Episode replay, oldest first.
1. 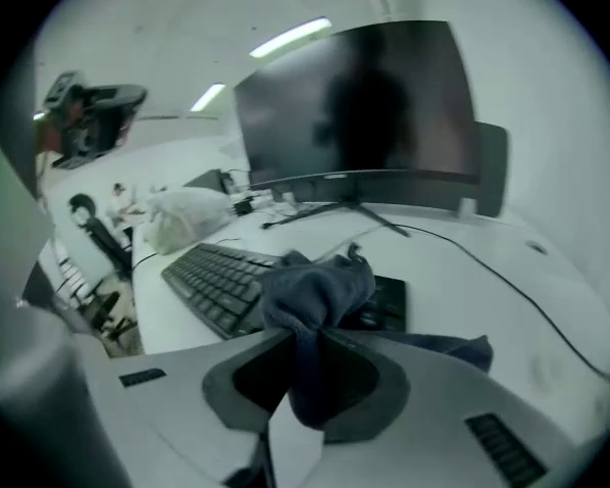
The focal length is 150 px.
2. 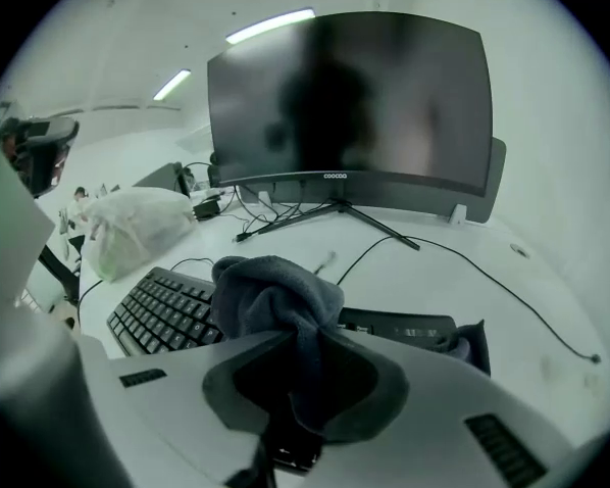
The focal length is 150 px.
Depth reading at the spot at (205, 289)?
0.166 m
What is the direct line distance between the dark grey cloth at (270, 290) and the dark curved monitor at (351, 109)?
0.307 m
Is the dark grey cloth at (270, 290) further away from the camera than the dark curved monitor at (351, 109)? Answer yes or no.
no
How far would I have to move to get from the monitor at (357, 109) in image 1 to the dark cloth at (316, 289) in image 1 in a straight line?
0.356 m
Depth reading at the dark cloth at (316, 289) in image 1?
0.105 m
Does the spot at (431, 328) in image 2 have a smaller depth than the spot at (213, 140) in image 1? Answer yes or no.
yes
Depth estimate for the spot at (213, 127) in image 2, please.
0.305 m
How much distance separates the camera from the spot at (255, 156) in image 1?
0.442 m
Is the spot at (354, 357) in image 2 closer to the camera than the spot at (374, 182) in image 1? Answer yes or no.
yes
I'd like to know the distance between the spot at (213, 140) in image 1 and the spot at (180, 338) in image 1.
5.396 m
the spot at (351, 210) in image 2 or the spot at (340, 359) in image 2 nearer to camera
the spot at (340, 359) in image 2
